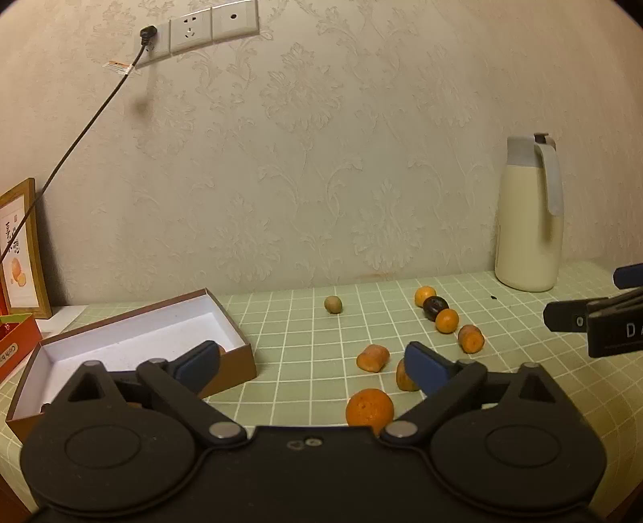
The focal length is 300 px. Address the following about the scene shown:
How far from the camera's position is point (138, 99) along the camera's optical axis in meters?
0.440

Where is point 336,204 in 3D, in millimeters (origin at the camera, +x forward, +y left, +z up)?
(518, -39, 121)

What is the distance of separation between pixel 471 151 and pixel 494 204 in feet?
0.376

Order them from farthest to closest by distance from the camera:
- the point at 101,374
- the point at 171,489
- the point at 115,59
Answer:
1. the point at 115,59
2. the point at 101,374
3. the point at 171,489

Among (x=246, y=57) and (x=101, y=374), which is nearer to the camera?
(x=101, y=374)

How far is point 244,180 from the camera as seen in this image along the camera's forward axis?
504 mm

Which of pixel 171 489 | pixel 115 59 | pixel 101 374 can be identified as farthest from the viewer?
pixel 115 59

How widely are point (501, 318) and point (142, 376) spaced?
17.32 inches

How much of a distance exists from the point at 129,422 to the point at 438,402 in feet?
0.260

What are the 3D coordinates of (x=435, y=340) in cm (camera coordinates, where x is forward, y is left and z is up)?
(35.5, -15.4, -8.6)

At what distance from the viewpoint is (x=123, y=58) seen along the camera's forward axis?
401 mm

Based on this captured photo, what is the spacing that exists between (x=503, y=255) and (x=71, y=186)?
2.966 ft

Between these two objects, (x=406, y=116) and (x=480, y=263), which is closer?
(x=406, y=116)

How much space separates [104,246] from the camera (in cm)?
54.2

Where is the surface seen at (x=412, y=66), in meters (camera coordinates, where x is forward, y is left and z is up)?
(0.425, -0.175, 0.371)

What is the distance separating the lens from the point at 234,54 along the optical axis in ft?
1.380

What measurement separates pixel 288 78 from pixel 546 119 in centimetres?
54.3

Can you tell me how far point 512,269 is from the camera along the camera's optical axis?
44.0cm

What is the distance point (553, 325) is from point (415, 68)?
492 mm

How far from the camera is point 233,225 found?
53.2 cm

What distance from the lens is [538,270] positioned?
1.329 ft

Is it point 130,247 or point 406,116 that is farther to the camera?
point 130,247

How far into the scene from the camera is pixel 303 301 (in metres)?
0.498
